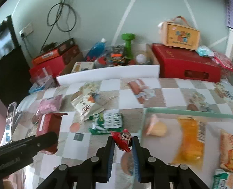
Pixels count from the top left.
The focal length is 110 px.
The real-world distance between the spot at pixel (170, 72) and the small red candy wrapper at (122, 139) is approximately 0.378 m.
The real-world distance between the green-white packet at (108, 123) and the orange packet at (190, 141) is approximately 0.162 m.
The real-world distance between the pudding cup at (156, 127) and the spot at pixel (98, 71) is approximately 0.280 m.
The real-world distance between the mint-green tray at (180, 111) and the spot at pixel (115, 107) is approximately 0.162 m.
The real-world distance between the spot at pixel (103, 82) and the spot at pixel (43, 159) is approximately 0.292 m.
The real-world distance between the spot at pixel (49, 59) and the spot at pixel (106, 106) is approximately 0.469 m.
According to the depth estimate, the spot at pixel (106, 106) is 0.280 m from the camera.
